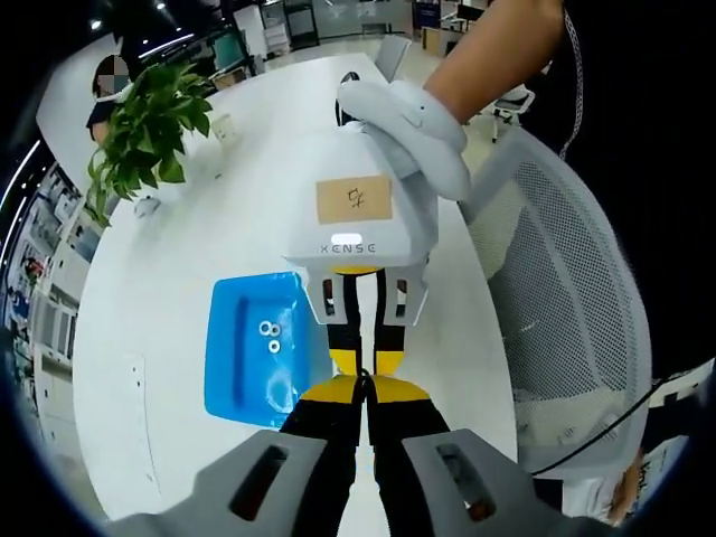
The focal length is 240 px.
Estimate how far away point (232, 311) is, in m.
0.279
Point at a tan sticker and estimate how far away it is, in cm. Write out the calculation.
Location: (354, 198)
Edge pixels: (316, 202), (391, 196)
Apparent span = sqrt((391 - 316)^2 + (202 - 196)^2) = 75 px
Actual span ≈ 2.5 cm
Distance = focal length * actual span / apparent span = 240 * 2.5 / 75 = 8.0 cm
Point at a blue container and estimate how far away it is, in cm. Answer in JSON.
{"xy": [254, 385], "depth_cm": 24.6}
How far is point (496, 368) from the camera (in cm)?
23.4
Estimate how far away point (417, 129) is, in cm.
6.3
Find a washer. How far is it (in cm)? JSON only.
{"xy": [264, 327], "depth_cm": 28.1}
